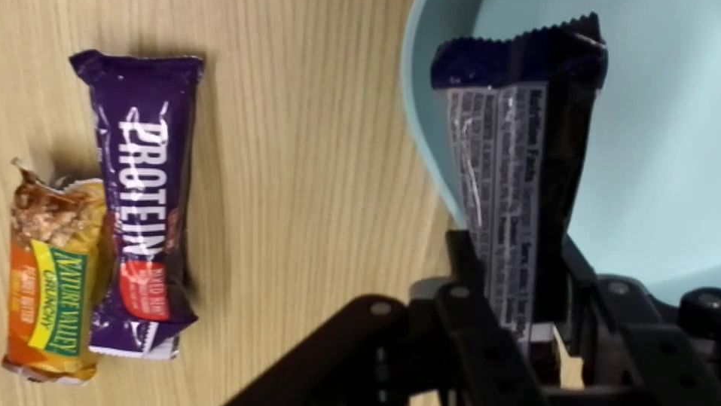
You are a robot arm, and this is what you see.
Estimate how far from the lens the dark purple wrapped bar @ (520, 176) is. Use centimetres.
~13.4 cm

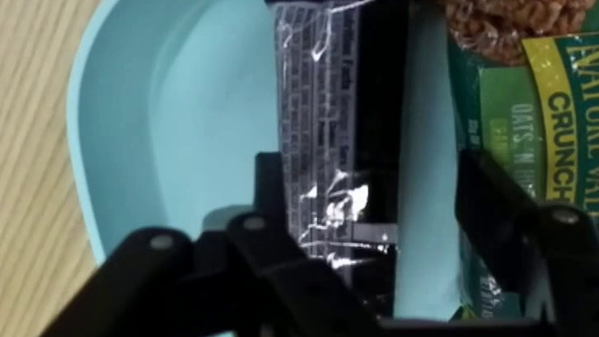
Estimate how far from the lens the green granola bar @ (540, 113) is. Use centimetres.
~16.4 cm

